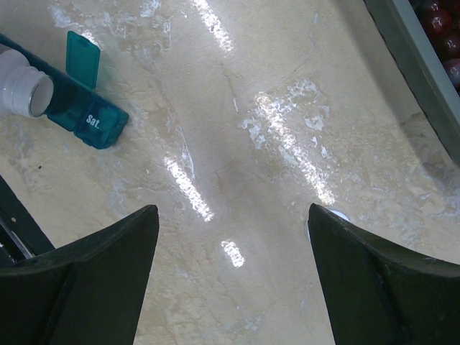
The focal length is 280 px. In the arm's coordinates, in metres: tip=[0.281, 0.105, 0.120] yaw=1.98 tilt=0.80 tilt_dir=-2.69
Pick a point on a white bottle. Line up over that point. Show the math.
White bottle: pixel (26, 88)
Where the gripper would land: (240, 186)
Offset right in the picture ≈ -0.148 m
Offset up in the picture ≈ 0.077 m
Picture right, in the arm's axes = (cos(yaw), sin(yaw)) = (cos(1.98), sin(1.98)) = (-0.398, 0.917)
Picture up, in the arm's axes = (-sin(yaw), cos(yaw)) = (-0.917, -0.398)
Move = offset right × picture right + offset up × picture up = -0.148 × (-0.398, 0.917) + 0.077 × (-0.917, -0.398) = (-0.012, -0.166) m
Target = tip + move = (0.281, 0.105) + (-0.012, -0.166) = (0.269, -0.061) m
Length of the move = √((-0.012)² + (-0.166)²) = 0.166 m
Lined up before moving (within 0.02 m)? 0.166 ≥ 0.02, so no
